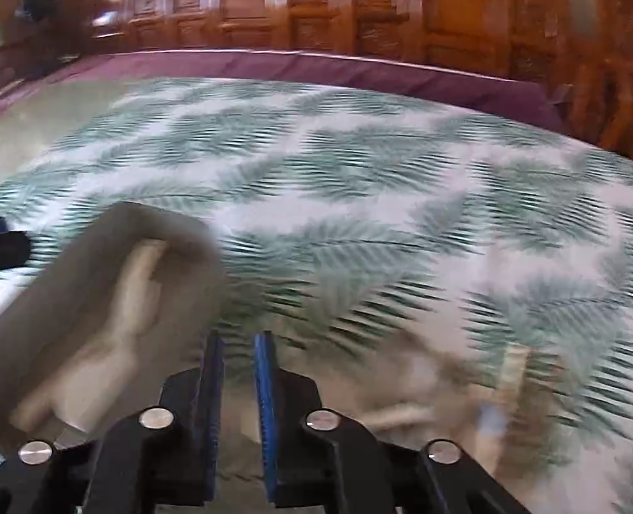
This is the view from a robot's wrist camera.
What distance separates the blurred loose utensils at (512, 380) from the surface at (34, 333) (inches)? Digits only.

13.7

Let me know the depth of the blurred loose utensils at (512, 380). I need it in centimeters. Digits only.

23.9

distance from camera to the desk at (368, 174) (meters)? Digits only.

0.412

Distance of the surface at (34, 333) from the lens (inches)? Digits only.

9.1

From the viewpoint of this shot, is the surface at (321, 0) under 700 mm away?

No

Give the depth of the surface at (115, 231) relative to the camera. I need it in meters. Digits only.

0.293

